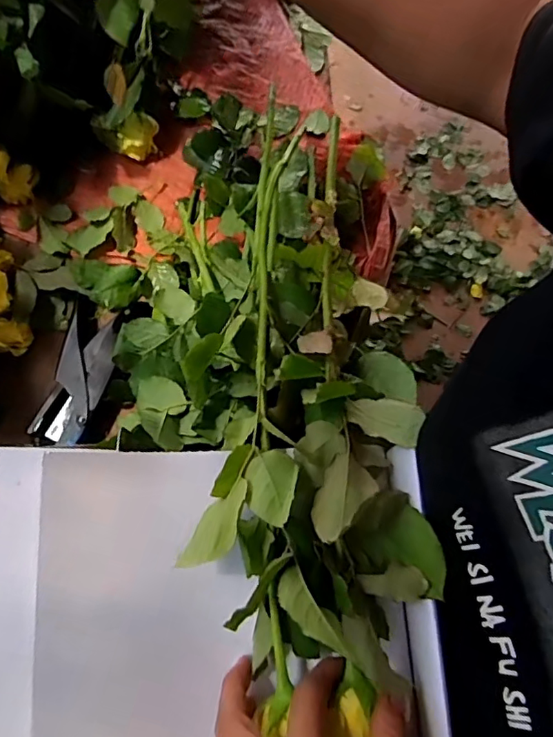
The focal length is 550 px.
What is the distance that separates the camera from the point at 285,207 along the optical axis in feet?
1.615

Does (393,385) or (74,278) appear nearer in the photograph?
(393,385)

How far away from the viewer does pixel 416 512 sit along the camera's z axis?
1.028 ft

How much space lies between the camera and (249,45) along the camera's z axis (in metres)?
0.649

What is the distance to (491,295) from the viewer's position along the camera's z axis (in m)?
1.487

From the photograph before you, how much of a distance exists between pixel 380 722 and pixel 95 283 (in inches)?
17.48

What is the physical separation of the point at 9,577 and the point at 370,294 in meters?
0.292

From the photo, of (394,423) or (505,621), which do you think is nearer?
(505,621)

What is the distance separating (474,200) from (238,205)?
1328mm

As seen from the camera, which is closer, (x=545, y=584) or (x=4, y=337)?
(x=545, y=584)

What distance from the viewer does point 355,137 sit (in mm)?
581

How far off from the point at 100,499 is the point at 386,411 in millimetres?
179

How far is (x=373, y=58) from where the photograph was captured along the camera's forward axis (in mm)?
392

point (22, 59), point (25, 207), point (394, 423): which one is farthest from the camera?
point (25, 207)

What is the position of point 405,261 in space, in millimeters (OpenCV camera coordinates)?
(356, -295, 1501)

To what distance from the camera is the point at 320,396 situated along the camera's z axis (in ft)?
1.021

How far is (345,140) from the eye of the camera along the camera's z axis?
22.71 inches

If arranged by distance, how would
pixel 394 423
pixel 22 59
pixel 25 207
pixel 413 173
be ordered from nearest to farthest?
pixel 394 423
pixel 22 59
pixel 25 207
pixel 413 173

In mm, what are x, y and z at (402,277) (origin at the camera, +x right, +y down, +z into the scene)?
(346, -251, 1499)

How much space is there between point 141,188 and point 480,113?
1.169 feet

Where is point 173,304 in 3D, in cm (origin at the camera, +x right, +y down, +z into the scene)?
(-8.5, -5.2, 44.8)

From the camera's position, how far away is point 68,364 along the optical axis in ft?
1.625

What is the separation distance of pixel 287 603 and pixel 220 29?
65.9 centimetres
